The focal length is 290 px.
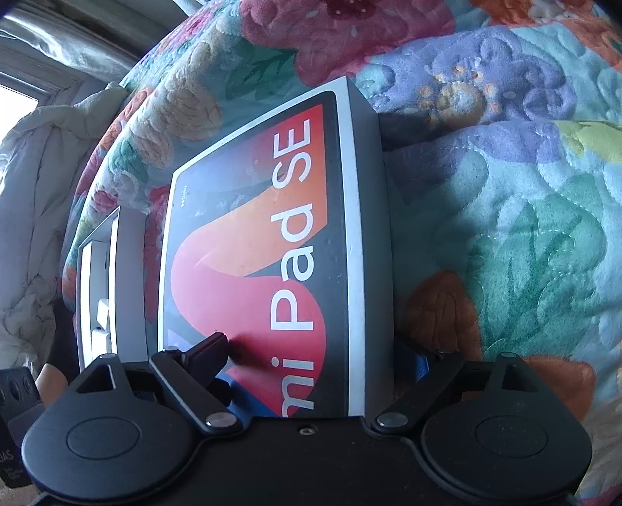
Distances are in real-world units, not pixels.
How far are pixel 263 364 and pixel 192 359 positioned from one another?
1.31 inches

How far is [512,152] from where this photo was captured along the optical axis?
0.334ft

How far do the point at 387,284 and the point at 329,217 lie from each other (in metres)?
0.036

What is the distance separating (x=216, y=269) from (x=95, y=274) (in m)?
0.318

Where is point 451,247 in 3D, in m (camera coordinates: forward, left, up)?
(0.120, -0.066, 0.011)

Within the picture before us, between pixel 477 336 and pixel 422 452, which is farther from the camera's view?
pixel 477 336

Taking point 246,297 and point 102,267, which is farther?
point 102,267

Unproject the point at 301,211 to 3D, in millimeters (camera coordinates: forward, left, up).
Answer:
(123, 2, 26)

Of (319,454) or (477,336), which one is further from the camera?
(477,336)

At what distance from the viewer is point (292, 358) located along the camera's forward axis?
0.377ft

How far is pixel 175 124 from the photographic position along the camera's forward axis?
0.722 feet

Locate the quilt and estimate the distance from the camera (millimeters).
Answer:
[505,194], 104 millimeters

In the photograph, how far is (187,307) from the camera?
0.535 ft

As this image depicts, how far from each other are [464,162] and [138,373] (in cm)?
16.3

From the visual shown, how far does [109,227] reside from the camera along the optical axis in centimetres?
32.2

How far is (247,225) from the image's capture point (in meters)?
0.142

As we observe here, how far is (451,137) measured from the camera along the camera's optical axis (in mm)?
127

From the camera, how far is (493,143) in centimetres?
11.0

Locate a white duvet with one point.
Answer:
(35, 194)
